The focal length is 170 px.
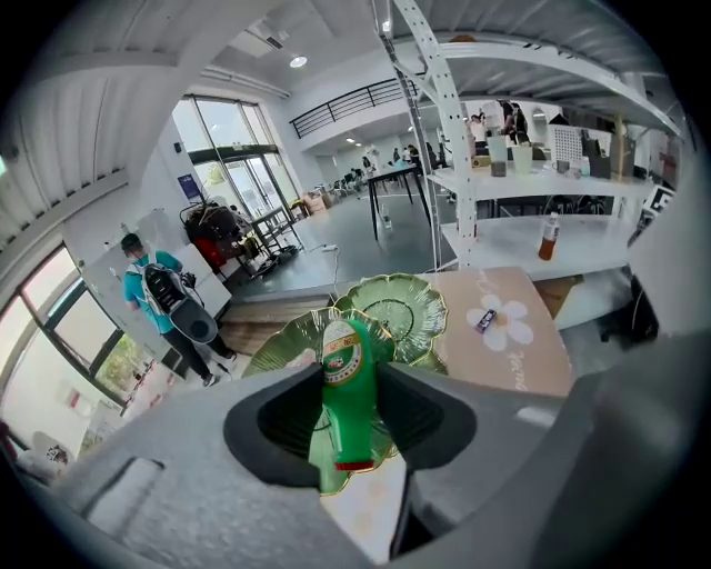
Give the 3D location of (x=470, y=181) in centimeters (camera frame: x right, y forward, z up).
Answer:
(34.5, 38.8, 29.1)

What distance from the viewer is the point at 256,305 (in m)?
1.99

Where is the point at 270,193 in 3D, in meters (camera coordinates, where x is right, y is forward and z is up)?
(-2.371, 4.276, 2.535)

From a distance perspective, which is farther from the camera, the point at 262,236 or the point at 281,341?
the point at 262,236

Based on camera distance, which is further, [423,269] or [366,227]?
[366,227]

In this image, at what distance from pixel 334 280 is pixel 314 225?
261.8cm

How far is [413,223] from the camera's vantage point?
216.3 centimetres

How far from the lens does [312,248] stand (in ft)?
8.76

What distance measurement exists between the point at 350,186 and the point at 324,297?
4.66m

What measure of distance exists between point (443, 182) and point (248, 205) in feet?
14.76

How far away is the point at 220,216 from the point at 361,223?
226.4cm

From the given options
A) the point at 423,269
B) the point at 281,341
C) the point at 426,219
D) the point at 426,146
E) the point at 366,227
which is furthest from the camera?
the point at 366,227

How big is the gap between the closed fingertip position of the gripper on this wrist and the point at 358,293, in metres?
0.23

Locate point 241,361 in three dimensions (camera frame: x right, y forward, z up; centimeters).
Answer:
(-119.7, 152.3, -87.5)

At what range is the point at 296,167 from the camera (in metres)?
4.95

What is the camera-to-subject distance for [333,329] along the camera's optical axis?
0.11m

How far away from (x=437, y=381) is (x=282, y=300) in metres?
1.96

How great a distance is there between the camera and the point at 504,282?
41.8 cm

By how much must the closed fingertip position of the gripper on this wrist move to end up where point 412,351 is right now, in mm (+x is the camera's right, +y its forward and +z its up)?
(72, 95, -40)

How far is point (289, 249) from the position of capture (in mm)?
2816

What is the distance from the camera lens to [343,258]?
2026 mm

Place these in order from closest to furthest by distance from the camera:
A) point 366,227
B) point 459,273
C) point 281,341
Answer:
point 281,341 → point 459,273 → point 366,227

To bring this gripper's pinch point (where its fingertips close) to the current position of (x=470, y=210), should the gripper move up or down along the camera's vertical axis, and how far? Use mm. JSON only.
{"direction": "up", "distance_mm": 274}

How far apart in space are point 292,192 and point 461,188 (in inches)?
234.22

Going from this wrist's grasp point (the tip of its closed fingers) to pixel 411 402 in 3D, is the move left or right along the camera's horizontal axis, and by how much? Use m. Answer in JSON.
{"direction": "right", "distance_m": 0.019}

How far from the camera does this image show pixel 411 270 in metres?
1.44

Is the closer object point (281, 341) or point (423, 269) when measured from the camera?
point (281, 341)
